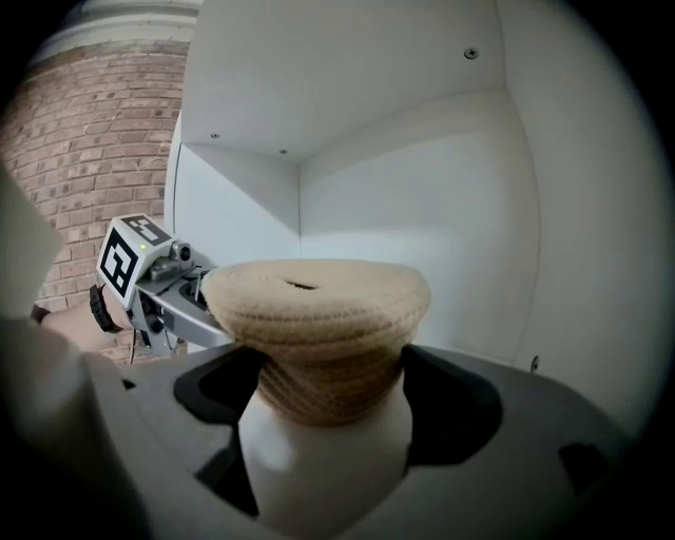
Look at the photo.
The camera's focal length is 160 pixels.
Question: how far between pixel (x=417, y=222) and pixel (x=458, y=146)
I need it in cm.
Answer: 10.2 cm

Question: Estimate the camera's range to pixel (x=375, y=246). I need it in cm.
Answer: 22.5 cm

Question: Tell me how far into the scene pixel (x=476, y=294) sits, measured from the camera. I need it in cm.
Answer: 14.0 cm

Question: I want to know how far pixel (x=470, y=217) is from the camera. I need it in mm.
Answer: 134 mm

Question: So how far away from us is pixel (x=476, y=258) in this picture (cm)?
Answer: 13.7 cm

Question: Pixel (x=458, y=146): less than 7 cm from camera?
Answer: no

